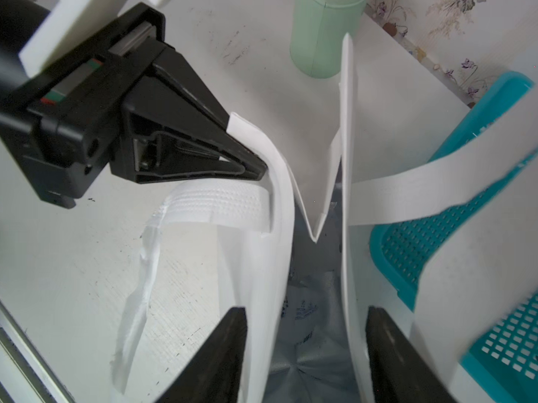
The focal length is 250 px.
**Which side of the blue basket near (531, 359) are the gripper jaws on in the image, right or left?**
Left.

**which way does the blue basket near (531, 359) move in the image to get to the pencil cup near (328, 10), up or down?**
Up.

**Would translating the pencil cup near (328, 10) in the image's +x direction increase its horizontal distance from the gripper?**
Yep.

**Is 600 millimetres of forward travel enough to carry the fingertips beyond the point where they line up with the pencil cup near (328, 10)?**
Yep.

